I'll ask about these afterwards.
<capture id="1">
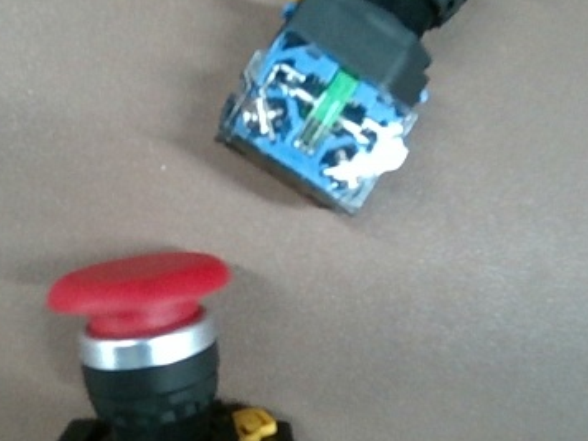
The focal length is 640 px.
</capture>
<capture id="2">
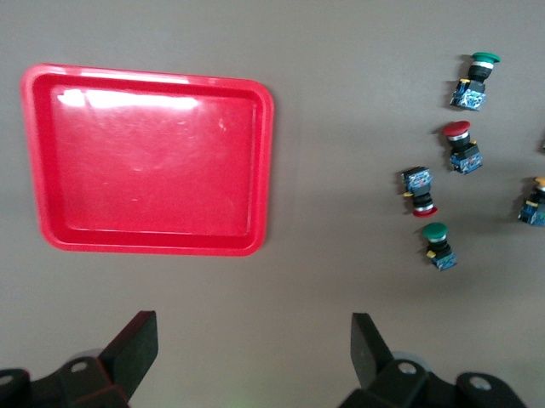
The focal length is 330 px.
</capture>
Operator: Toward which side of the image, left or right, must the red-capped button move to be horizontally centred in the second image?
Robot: left
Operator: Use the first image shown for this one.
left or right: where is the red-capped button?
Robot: left
